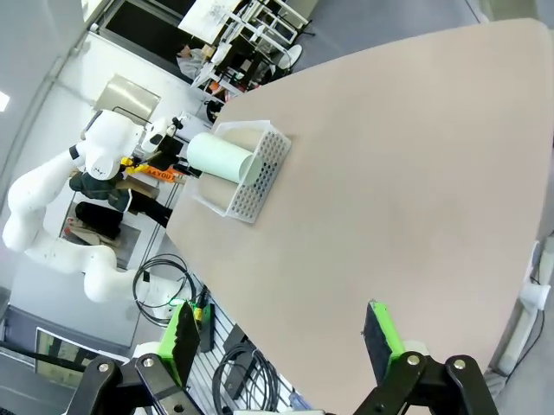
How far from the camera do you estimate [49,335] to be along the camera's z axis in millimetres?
789

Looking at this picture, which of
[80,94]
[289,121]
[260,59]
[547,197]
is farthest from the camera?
[80,94]

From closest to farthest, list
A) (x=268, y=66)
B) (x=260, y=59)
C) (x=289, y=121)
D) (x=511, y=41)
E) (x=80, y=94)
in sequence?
(x=511, y=41) < (x=289, y=121) < (x=260, y=59) < (x=268, y=66) < (x=80, y=94)

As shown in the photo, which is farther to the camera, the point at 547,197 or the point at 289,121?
the point at 289,121

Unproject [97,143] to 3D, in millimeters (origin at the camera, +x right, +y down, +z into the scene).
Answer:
(-414, -170, 623)

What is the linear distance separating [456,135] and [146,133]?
0.636m

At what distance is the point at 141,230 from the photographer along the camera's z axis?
420.4 cm

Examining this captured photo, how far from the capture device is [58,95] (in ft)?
10.773

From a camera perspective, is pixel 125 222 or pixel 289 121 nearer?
pixel 289 121

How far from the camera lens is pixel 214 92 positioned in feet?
10.925

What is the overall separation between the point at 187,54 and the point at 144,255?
9.467 ft

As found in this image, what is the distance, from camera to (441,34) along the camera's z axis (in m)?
0.404

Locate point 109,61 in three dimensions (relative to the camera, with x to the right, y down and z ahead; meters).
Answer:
(-2.340, -2.168, 3.528)

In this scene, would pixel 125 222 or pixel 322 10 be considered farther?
pixel 125 222

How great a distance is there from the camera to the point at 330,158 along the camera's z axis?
52.1cm

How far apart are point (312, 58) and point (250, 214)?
2.674 m

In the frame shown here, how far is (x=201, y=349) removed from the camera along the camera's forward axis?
35.00 inches

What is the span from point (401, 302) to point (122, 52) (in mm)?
4665

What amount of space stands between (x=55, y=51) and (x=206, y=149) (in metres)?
3.842

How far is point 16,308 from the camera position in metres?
3.240

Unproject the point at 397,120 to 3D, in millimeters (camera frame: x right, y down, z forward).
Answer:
(175, -144, 427)

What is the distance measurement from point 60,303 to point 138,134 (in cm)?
427.1

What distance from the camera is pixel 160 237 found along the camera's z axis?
4359 millimetres
